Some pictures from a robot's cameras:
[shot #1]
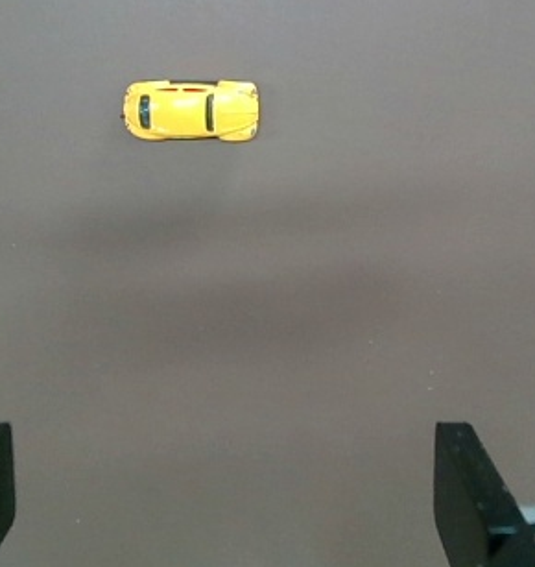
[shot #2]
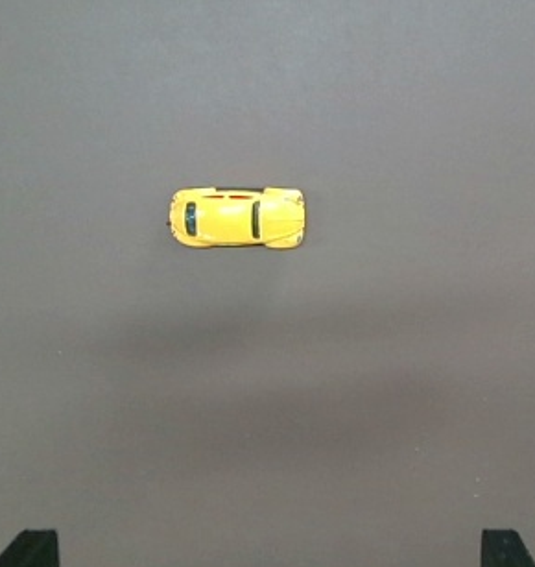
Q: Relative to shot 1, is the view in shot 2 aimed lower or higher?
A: higher
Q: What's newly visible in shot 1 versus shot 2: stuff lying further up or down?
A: down
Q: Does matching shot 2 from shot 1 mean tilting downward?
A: no
